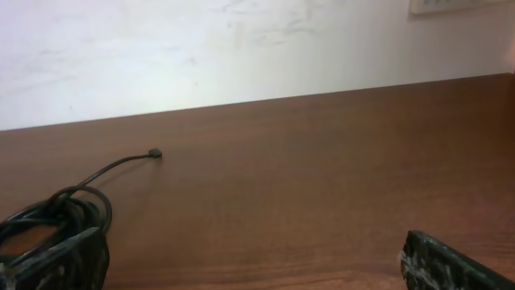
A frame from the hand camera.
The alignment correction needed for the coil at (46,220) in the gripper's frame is 24.5 cm left and 15.7 cm down.
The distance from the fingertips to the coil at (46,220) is 35.5 cm.
